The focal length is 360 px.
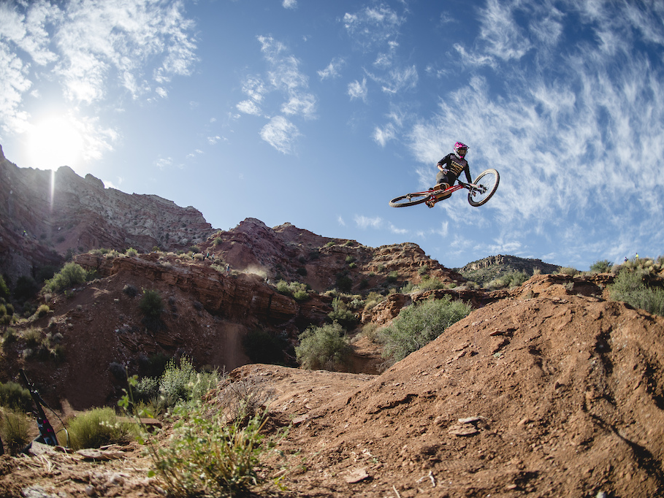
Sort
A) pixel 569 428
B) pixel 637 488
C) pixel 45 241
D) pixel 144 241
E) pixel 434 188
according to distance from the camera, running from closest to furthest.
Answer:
pixel 637 488
pixel 569 428
pixel 434 188
pixel 45 241
pixel 144 241

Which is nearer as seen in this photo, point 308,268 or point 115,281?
point 115,281

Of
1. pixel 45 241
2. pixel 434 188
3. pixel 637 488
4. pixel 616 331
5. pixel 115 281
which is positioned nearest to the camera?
pixel 637 488

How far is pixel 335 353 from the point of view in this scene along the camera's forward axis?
1908cm

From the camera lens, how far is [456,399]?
5309mm

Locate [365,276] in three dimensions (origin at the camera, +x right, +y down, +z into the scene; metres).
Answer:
(4.71, 3.83, 50.12)

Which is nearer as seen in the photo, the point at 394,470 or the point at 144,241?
the point at 394,470

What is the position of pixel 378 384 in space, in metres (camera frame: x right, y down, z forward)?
(0.84, 2.47, 6.56)

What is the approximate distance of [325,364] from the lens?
19.0m

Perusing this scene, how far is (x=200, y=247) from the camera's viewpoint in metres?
52.5

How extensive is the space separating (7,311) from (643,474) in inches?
1345

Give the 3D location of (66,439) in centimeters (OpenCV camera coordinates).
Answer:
(-502, 361, 703)

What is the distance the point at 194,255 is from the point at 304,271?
18.1m

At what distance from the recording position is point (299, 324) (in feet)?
101

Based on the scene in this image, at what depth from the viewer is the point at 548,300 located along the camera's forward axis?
23.2 feet

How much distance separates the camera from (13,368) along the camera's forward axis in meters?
17.3

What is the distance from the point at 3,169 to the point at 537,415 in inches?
2381

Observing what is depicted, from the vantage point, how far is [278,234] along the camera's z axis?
66.9 metres

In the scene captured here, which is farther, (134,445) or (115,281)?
(115,281)

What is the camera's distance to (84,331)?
20862mm

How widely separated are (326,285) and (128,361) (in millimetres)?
32351

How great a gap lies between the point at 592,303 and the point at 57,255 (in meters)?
49.5

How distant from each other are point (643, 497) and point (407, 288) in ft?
99.5
